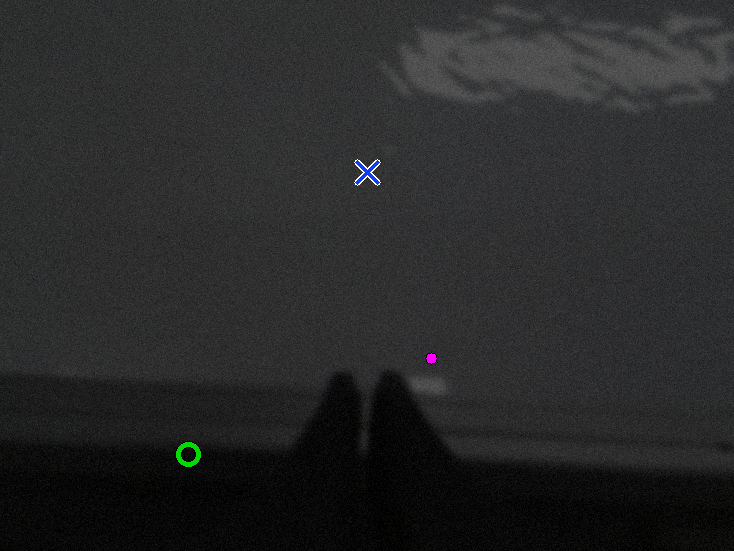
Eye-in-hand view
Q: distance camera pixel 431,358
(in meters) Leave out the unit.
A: 0.168
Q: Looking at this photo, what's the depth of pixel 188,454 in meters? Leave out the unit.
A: 0.158
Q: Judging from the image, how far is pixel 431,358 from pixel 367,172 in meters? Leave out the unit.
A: 0.060
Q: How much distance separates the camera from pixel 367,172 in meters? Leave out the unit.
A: 0.177
